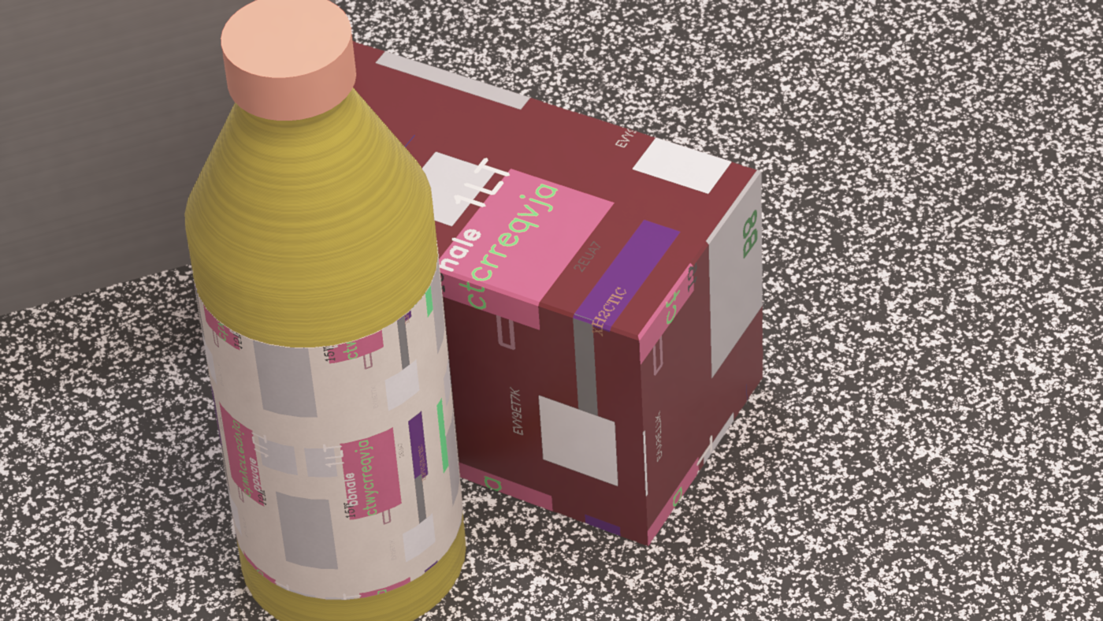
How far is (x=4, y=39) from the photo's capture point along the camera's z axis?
94.2cm

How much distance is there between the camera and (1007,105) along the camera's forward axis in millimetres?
1050

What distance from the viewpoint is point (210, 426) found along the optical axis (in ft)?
3.186

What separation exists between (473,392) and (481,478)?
0.033 meters

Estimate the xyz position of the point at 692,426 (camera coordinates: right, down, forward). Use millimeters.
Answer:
(37, 31, 933)

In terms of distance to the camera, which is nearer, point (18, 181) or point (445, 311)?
point (445, 311)

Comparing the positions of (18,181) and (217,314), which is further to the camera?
(18,181)

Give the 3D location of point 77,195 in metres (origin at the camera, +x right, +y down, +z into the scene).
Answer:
(-0.132, -0.032, 0.986)

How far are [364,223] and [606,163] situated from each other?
0.375 feet

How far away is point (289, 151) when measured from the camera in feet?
2.679

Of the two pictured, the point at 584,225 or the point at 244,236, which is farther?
the point at 584,225

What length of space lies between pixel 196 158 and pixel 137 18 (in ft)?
0.180

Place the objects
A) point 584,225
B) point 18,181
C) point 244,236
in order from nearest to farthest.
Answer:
point 244,236 → point 584,225 → point 18,181

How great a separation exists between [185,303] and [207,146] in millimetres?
47

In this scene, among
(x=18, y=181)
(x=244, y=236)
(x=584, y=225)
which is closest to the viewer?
(x=244, y=236)

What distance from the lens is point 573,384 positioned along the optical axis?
0.901 meters

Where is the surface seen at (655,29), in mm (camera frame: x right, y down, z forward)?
(32, -86, 1083)

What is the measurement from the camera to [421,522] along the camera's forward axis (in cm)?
89.7

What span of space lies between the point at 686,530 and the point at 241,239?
0.559 feet

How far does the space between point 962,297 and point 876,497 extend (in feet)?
0.264

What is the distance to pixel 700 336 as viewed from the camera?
0.916 m

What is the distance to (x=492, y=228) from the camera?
0.908 metres

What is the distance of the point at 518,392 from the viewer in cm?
91.5
